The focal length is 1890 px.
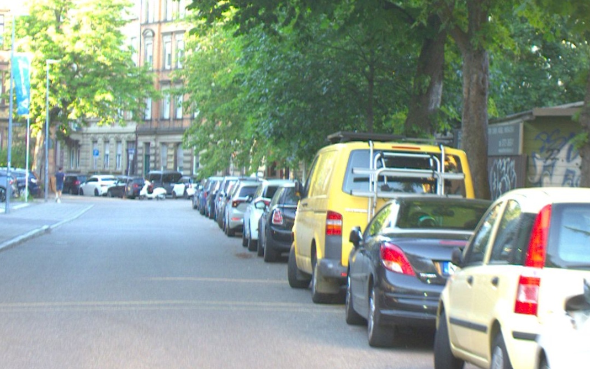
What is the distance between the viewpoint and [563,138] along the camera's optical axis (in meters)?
33.9

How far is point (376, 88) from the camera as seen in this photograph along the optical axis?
49.1 m

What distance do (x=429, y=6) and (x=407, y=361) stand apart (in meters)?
25.9

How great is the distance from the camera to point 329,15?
148 ft

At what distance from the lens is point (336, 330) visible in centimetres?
1862

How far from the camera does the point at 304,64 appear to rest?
4809 centimetres

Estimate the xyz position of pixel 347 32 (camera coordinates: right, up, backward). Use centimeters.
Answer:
(132, 380, -4799)

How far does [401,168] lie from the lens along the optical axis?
21853 millimetres

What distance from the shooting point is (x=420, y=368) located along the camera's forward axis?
50.7 ft

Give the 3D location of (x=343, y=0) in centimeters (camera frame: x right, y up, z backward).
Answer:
(100, 379, -3942)

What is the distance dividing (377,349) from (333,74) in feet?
100

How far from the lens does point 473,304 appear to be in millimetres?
13910

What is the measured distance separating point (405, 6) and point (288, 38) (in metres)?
8.27

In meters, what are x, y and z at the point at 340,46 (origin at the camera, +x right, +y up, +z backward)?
(1.19, 3.60, -49.96)

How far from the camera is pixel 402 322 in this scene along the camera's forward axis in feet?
55.6
